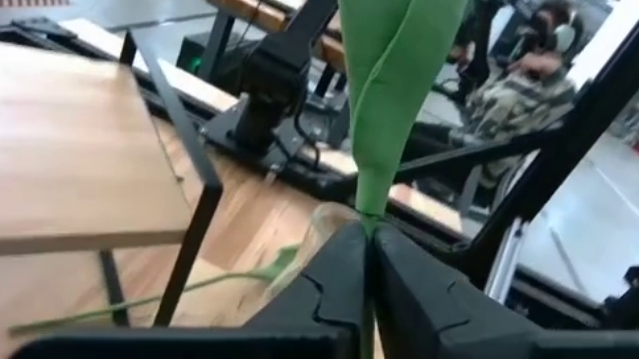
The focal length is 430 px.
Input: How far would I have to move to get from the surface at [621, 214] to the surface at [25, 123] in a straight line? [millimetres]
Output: 5173 millimetres.
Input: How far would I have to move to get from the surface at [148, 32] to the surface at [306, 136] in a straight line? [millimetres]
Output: 2993 millimetres.
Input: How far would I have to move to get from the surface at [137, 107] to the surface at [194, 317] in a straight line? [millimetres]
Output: 180 millimetres.
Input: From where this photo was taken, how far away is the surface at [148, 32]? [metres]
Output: 3.144 metres.
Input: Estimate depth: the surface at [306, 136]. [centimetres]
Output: 61.8 centimetres.
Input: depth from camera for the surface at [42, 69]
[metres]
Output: 0.303 metres.
